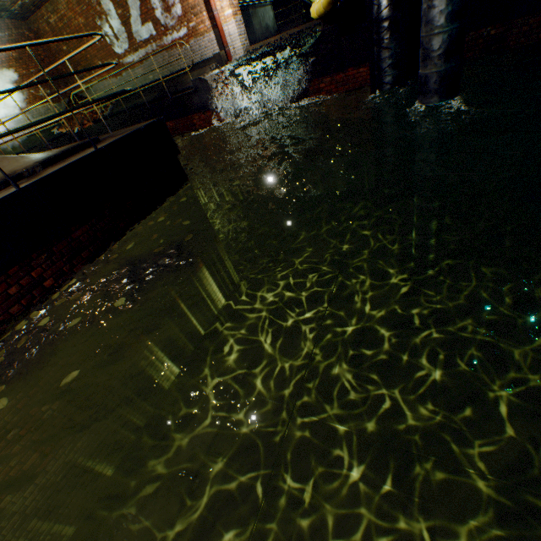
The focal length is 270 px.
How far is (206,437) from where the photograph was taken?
523 cm

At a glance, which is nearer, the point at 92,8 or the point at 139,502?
the point at 139,502

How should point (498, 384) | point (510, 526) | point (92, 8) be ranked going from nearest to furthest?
point (510, 526), point (498, 384), point (92, 8)

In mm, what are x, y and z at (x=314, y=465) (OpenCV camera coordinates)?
(784, 3444, 4781)

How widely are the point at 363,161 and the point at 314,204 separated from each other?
221cm

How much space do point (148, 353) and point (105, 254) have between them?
206cm

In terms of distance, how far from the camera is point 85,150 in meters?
4.59

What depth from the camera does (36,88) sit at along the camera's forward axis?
1311cm

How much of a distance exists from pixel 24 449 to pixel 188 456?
251cm

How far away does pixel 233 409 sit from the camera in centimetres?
559

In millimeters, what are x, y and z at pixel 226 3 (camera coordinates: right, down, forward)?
(-1486, -9105, 9234)

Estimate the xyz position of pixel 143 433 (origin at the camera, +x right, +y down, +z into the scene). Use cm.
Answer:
(-239, 306, 508)

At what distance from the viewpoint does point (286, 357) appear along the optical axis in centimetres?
631

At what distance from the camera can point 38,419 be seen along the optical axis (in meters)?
3.72

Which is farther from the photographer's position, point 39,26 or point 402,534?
point 39,26

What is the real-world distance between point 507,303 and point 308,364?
182 inches

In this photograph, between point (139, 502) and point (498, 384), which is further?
point (498, 384)

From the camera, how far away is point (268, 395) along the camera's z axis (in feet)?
18.9

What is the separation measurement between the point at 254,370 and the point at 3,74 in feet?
55.9

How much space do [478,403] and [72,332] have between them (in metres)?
6.86

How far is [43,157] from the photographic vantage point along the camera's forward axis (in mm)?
4520

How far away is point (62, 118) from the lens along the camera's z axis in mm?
6027

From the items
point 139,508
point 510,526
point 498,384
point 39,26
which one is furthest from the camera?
point 39,26
